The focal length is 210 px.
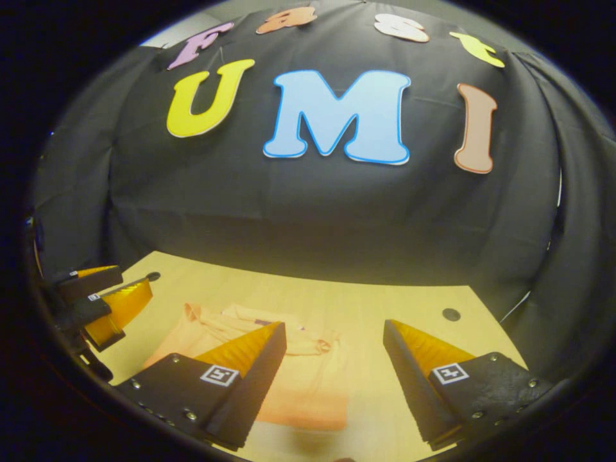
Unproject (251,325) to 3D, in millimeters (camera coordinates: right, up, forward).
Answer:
(-119, -210, 361)

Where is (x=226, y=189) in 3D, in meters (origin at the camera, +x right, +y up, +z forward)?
(-0.220, 0.124, 0.508)

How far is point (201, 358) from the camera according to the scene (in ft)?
0.276

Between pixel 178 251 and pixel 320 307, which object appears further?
pixel 178 251

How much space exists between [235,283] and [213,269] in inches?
4.12

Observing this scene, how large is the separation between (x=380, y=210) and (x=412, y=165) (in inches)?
5.90

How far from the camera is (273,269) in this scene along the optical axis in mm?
556

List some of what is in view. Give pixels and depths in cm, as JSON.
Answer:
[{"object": "light wooden table", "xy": [398, 308], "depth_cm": 41.5}]

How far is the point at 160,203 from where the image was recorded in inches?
21.72

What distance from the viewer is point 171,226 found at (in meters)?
0.568

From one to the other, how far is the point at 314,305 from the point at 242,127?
1.745ft

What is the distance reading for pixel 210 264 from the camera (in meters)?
0.576

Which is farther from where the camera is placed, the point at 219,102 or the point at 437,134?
the point at 219,102

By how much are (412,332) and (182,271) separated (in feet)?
2.002

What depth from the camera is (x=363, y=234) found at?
0.495m

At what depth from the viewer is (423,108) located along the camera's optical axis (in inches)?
14.25

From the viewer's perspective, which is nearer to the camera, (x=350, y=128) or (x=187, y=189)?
(x=350, y=128)

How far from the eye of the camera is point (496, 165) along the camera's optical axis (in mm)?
357
